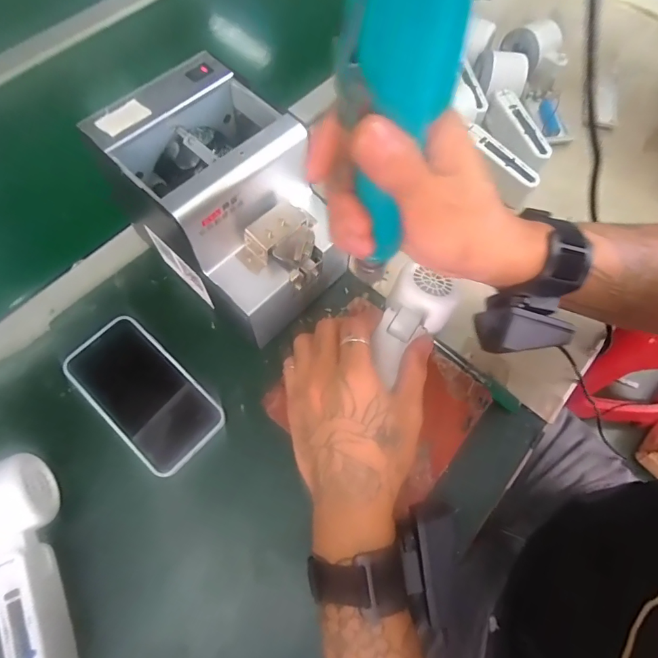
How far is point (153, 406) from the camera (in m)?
0.37
